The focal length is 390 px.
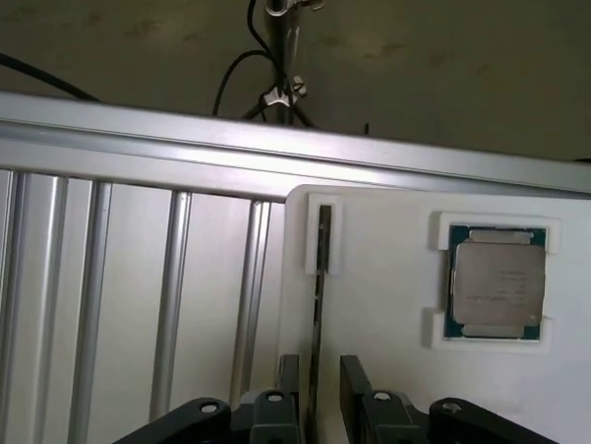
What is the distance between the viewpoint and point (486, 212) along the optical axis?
0.18 metres

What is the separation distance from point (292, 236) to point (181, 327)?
0.243ft

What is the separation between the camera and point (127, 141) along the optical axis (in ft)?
0.63

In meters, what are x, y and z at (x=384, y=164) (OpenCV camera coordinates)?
(0.045, -0.029, 0.196)

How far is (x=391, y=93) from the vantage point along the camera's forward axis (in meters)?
1.04

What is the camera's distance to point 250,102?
3.343ft

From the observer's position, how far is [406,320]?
0.19 meters

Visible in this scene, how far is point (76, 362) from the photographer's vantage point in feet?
0.64

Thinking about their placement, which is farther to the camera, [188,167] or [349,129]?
[349,129]

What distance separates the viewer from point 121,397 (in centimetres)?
19.5

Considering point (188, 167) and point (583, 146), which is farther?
point (583, 146)

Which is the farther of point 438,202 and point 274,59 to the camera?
point 274,59

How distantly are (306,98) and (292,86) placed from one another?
396 mm

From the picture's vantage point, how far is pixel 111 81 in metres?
1.01

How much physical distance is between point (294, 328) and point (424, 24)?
1.10 m

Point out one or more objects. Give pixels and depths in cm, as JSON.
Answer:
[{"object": "ram", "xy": [318, 296], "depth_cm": 18.0}]

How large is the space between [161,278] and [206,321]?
31 millimetres

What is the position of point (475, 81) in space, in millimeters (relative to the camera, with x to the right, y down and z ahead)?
(488, -382, 1047)
